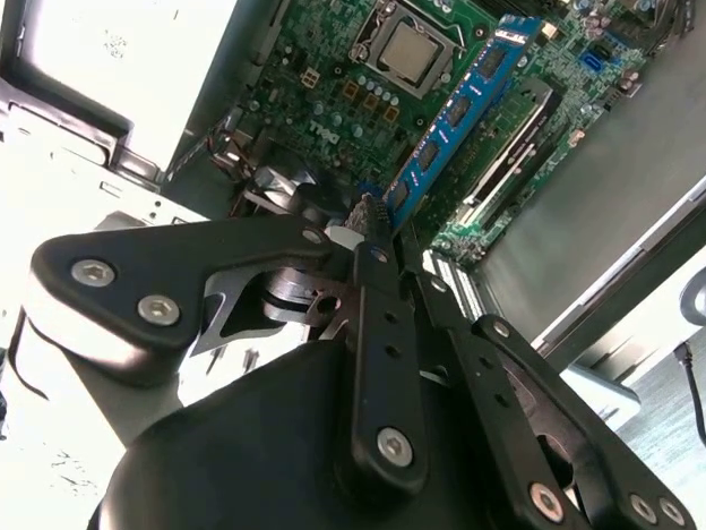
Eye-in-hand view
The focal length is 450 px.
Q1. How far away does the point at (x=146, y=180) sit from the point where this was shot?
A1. 8.9 in

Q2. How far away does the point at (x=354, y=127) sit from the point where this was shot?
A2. 13.9 in

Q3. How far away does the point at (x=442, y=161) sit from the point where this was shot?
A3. 5.9 in

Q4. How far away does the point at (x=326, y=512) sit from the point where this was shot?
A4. 2.4 in

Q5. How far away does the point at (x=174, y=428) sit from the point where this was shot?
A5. 2.5 in

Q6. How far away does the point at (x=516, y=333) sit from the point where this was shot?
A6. 4.9 in

